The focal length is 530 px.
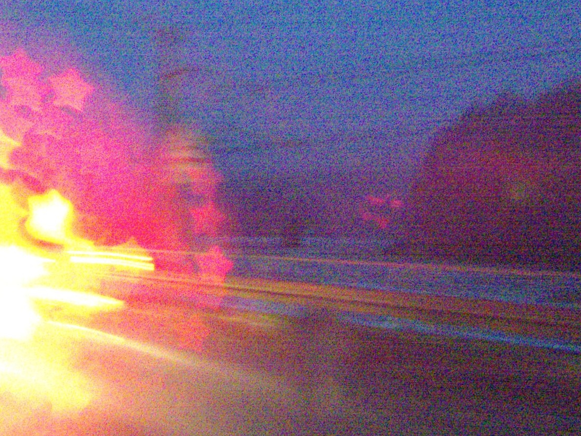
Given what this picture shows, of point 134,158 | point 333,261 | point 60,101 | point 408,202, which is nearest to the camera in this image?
point 60,101

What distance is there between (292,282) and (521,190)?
48.0 metres

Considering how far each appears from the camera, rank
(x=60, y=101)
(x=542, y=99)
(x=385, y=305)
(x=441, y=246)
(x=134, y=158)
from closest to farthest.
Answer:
(x=60, y=101) → (x=134, y=158) → (x=385, y=305) → (x=542, y=99) → (x=441, y=246)

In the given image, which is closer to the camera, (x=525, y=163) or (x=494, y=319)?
(x=494, y=319)

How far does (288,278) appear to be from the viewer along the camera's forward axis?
7.18 m

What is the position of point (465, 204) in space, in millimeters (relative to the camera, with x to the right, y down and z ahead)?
(20691, -1604, 65893)

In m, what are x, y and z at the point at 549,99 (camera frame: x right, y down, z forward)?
(22.25, -10.04, 48.49)

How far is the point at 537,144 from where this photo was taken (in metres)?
49.6

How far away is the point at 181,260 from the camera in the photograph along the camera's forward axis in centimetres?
522

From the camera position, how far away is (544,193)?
45.6 m

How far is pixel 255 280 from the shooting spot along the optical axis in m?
7.36

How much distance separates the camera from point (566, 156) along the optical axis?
4461 cm

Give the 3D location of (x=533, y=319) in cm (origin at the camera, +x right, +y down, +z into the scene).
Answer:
(939, 384, 2191)

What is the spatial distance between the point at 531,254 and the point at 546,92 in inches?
591

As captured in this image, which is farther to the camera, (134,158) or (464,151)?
(464,151)

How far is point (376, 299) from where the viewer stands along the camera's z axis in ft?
82.4

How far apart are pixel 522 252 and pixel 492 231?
7208 mm

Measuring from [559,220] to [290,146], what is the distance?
40591 mm

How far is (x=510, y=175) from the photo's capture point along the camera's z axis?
184 ft

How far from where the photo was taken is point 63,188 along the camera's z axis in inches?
1249

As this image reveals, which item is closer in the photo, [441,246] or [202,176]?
[202,176]

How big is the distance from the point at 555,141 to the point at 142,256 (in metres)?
51.7

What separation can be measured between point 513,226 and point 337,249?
158ft
